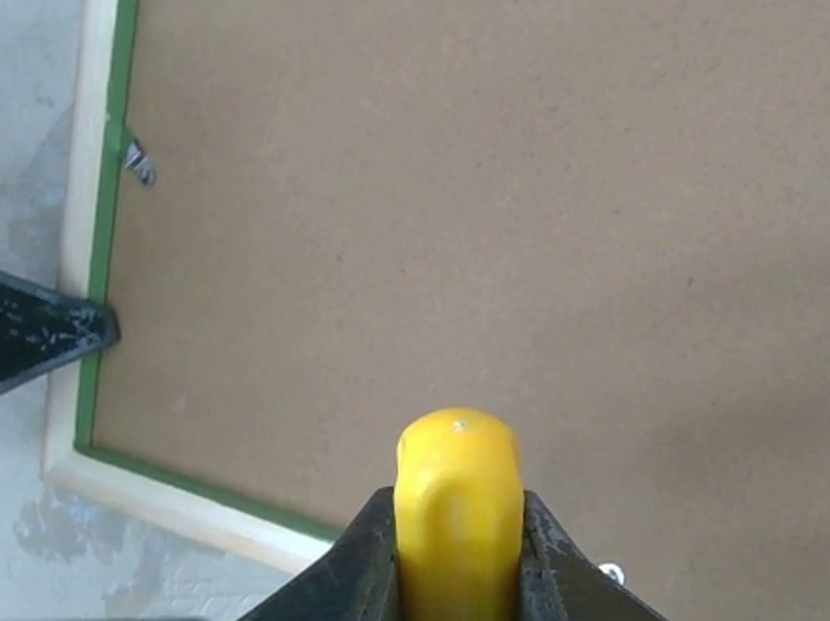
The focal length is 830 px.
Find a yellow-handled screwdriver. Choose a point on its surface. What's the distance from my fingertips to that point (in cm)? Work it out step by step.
Where the fingertips would meet: pixel (463, 515), depth ≈ 14.8 cm
Yellow-handled screwdriver: pixel (459, 472), depth ≈ 10.2 cm
Forward = object depth - fingertip depth = 10.2 - 14.8 = -4.6 cm
Right of the fingertips ≈ 0.0 cm
Down from the fingertips ≈ -1.3 cm
Total distance = sqrt(forward^2 + right^2 + down^2) = sqrt((-4.6)^2 + 0.0^2 + (-1.3)^2) = 4.8 cm
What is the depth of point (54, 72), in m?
0.30
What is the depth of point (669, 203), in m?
0.21
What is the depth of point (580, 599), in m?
0.09
